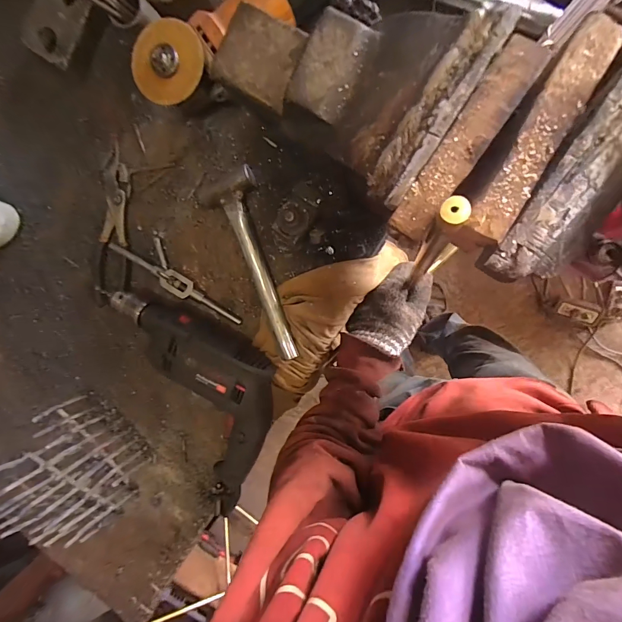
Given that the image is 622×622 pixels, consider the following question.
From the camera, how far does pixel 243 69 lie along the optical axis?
0.291 meters

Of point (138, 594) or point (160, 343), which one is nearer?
point (160, 343)

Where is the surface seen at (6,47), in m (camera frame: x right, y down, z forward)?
(-0.406, -0.352, 0.454)

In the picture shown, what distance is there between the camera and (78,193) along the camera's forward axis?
48.0 centimetres

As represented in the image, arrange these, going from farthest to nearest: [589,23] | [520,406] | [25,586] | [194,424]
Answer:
[25,586] → [194,424] → [520,406] → [589,23]

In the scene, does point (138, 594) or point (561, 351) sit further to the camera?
point (561, 351)

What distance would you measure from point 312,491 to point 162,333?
0.837 ft

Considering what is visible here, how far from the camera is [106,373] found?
0.508 meters

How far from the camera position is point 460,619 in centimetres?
14.9

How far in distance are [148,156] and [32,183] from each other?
179 mm

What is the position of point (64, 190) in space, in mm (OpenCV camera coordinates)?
(-347, -170, 480)

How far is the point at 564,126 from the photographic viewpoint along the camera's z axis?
0.622 ft

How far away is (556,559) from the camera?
0.168 m

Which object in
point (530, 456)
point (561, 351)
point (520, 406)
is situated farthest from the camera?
point (561, 351)

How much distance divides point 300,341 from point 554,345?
1.115 metres

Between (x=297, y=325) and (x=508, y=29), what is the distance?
1.064 ft

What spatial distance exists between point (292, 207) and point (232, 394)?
0.230 metres

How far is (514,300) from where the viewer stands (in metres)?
1.168

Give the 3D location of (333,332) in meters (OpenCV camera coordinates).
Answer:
(0.028, 0.028, 0.434)

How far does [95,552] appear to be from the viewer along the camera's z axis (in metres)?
0.519

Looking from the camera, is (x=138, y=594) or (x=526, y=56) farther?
(x=138, y=594)

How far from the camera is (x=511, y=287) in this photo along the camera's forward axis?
1166mm

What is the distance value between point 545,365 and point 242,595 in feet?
4.172
